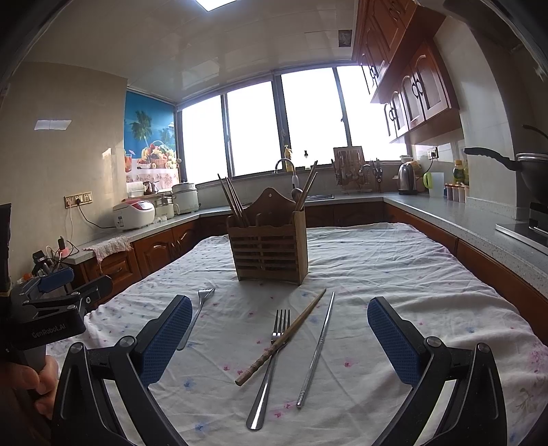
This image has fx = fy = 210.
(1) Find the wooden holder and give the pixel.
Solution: (269, 252)
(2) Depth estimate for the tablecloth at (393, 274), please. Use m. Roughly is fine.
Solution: 0.4
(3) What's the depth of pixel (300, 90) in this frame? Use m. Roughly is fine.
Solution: 1.9
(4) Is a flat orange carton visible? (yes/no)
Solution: no
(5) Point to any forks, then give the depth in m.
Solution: (270, 360), 0.2 m
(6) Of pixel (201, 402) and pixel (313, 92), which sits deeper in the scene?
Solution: pixel (313, 92)
